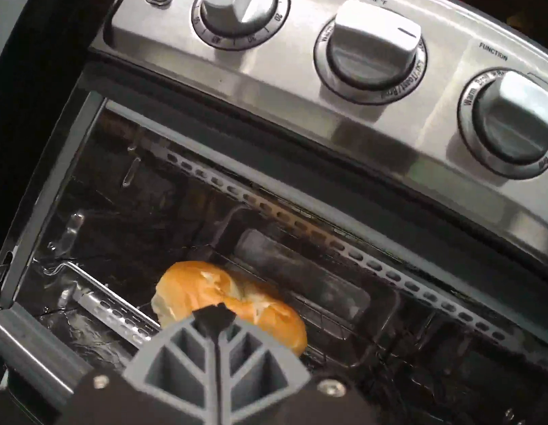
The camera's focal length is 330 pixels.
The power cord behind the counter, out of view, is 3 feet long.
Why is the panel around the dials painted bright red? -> The panel isn't red; it is a silver metallic colour.
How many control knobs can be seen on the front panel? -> Three knobs
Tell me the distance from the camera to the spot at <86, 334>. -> about 235 millimeters
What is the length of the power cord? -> 3 feet
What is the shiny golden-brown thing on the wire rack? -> It is a piece of bread, like a bun or roll.
